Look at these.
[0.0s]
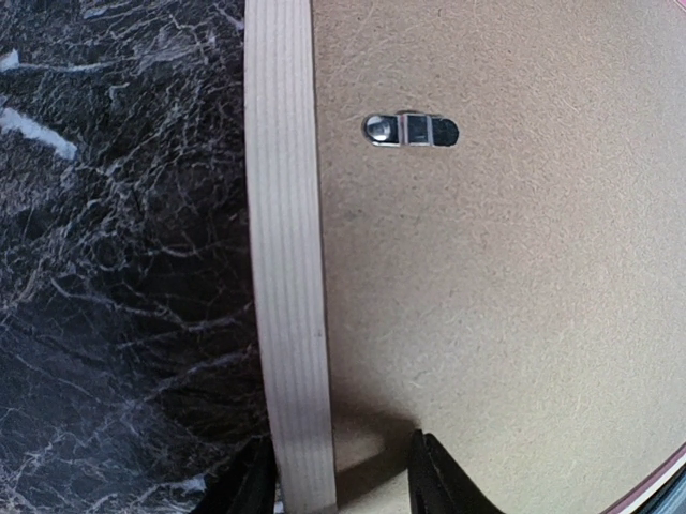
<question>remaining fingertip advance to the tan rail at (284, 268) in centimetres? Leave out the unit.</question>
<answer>0.7</answer>
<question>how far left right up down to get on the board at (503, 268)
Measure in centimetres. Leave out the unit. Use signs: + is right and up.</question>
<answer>(+4.5, +4.5)</answer>
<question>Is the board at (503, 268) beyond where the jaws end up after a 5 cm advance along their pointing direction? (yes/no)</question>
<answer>no</answer>
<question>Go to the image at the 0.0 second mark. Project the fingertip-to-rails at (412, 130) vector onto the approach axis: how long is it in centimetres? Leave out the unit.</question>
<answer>2.9</answer>
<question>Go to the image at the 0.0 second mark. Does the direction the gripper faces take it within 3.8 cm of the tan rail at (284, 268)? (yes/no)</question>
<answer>no</answer>
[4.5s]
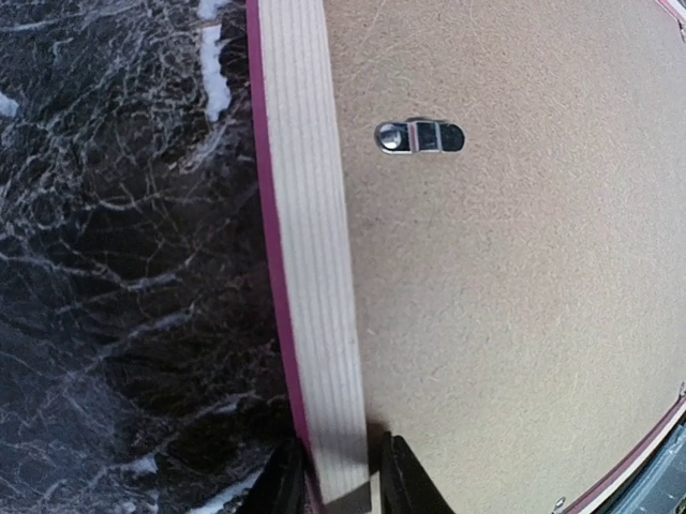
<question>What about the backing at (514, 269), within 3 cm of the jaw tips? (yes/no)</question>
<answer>no</answer>
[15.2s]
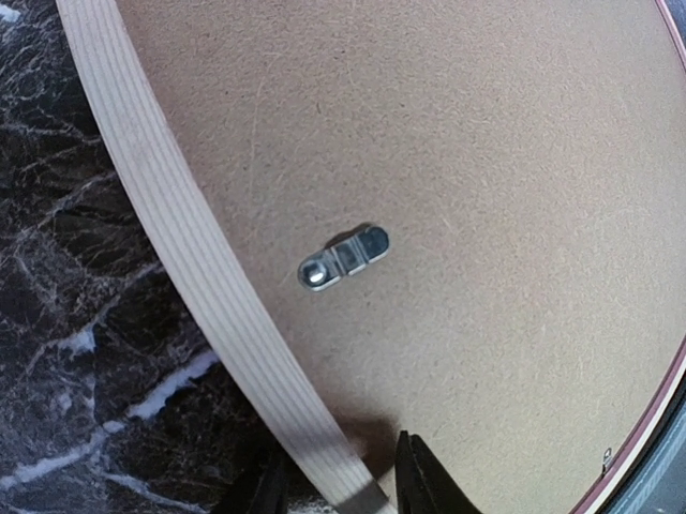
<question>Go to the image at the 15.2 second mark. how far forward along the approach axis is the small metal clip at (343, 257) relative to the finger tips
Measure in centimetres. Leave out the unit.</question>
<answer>2.4</answer>
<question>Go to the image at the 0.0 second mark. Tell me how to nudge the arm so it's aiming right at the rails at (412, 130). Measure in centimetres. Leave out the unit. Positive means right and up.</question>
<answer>(+1.7, +8.1)</answer>
